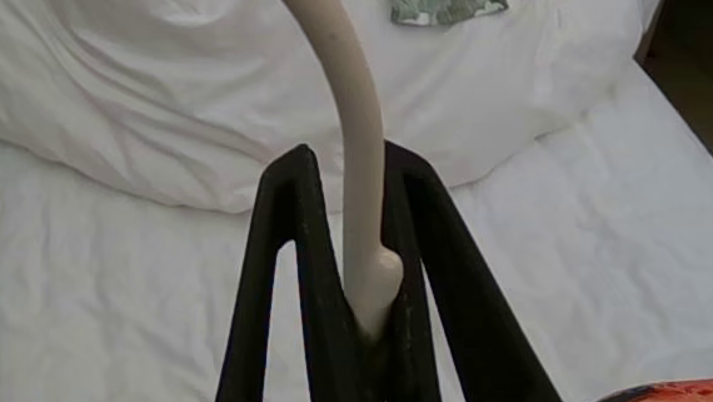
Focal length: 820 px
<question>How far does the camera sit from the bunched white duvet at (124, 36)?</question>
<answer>approximately 986 millimetres</answer>
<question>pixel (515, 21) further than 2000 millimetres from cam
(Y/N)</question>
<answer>N</answer>
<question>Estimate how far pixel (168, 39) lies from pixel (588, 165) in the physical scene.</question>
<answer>approximately 586 millimetres</answer>
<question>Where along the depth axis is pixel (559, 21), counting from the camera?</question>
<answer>approximately 1144 millimetres</answer>
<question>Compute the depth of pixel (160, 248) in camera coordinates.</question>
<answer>approximately 1024 millimetres</answer>
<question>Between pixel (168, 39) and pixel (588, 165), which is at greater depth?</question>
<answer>pixel (588, 165)</answer>
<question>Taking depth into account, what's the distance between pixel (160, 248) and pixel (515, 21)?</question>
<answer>approximately 543 millimetres</answer>
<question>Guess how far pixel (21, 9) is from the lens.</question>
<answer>approximately 1048 millimetres</answer>
